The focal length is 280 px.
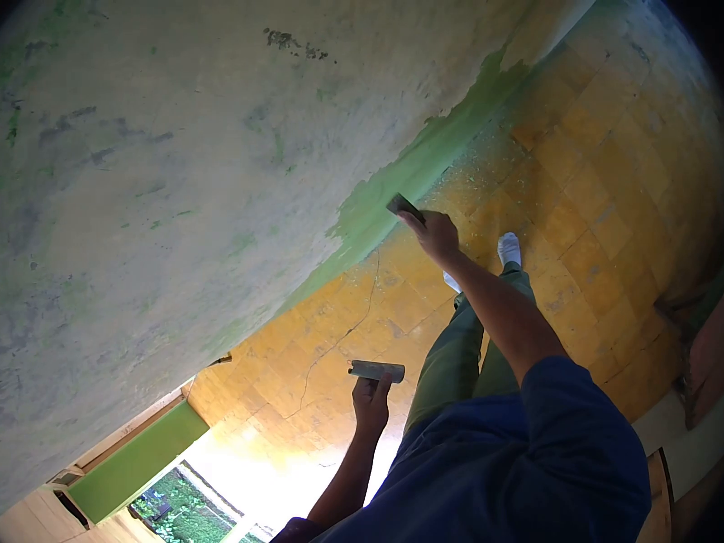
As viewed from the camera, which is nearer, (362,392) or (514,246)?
(362,392)

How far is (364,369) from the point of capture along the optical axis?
0.435 meters

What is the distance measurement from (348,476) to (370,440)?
0.079m

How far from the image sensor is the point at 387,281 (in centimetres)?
131.4

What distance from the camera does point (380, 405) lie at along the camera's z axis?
16.56 inches

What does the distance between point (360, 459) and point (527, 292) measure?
2.528ft

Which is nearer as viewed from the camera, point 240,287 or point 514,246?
point 240,287

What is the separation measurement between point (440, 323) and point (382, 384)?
0.902 meters

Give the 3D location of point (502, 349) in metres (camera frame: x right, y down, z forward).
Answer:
(0.204, 0.109, 0.353)

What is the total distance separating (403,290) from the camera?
4.244 ft

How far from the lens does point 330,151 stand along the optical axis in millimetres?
270

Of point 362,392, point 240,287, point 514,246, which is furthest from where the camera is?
point 514,246

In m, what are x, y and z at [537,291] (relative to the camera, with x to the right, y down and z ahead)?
(0.775, 0.075, 1.047)

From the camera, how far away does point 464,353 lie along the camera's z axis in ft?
2.500

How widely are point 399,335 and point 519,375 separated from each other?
1070mm

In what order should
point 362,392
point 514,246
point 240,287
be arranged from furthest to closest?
point 514,246
point 362,392
point 240,287

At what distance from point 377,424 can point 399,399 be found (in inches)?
46.84

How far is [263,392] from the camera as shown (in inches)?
76.97

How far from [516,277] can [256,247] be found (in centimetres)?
93.3

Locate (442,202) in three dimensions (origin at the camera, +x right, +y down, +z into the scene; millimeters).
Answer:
(336, -289, 1104)

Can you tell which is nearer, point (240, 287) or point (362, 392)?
point (240, 287)

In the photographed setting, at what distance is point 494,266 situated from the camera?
1.096 m

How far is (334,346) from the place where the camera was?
154.9 centimetres
